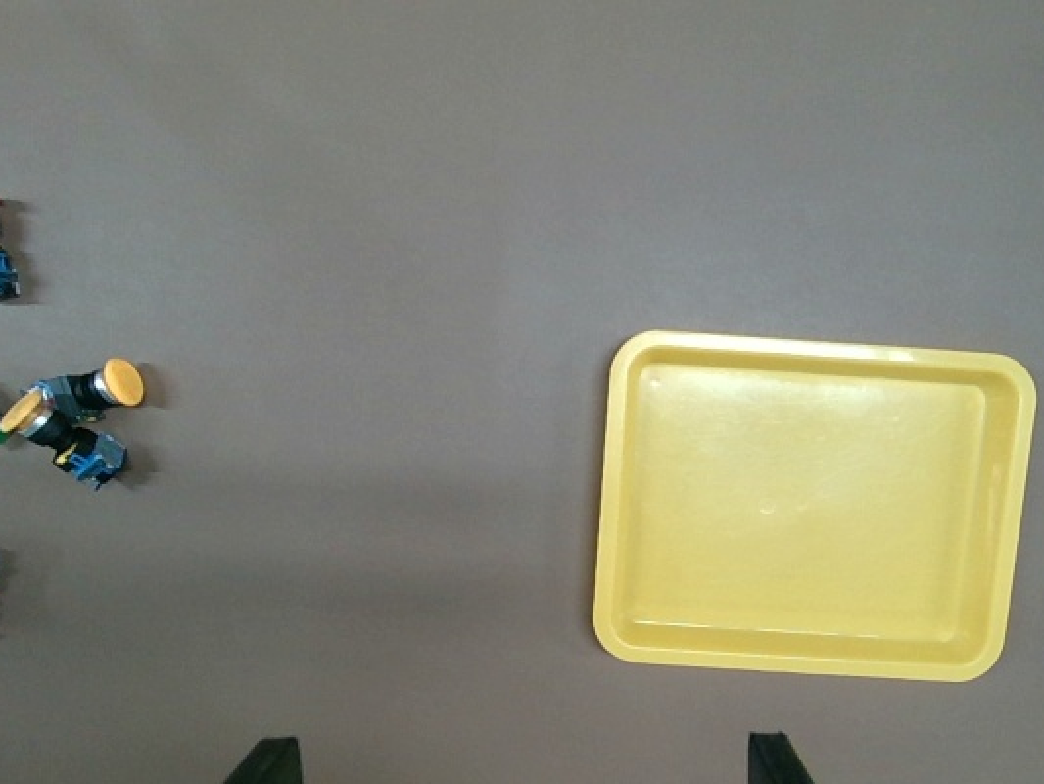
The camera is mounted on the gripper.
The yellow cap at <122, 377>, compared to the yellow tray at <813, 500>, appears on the left side in the image.
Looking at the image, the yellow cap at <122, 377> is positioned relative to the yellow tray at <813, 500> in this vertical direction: up.
